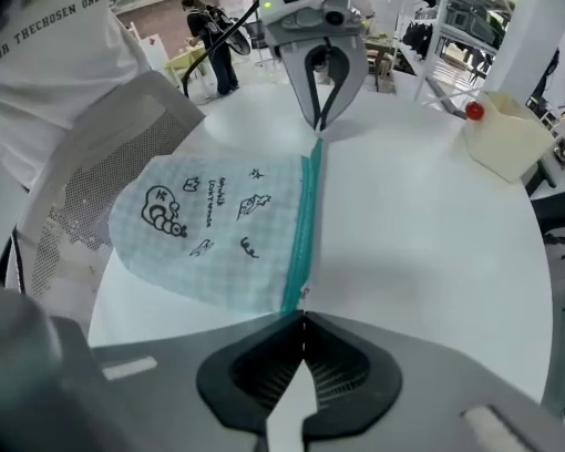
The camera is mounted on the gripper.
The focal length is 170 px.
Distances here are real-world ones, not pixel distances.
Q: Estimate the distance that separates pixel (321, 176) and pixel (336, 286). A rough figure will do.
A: 4 in.
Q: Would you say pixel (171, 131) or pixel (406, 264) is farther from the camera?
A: Pixel (171, 131).
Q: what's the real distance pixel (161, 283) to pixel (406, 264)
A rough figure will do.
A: 9 in.
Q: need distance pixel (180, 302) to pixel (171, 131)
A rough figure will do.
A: 12 in.
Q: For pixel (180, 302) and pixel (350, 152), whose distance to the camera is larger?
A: Pixel (350, 152).
